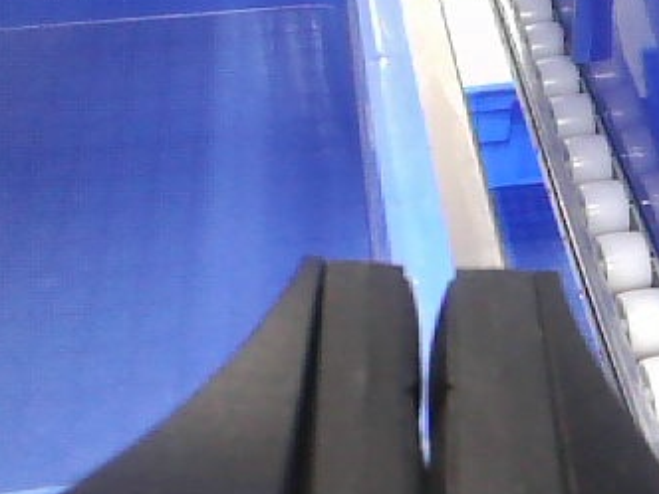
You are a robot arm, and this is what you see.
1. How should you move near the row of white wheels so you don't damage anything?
Keep your fingers clear of the gaps between the wheels and avoid pressing down hard on them.
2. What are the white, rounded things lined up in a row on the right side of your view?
Rollers on a track
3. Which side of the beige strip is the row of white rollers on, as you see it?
To the right of it
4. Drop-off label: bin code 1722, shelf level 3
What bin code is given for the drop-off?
1722
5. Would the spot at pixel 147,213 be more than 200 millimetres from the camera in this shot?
yes
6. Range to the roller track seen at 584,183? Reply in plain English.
Measured from the camera, the roller track seen at 584,183 is 497 millimetres away.
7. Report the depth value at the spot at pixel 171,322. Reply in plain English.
The depth at the spot at pixel 171,322 is 434 millimetres.
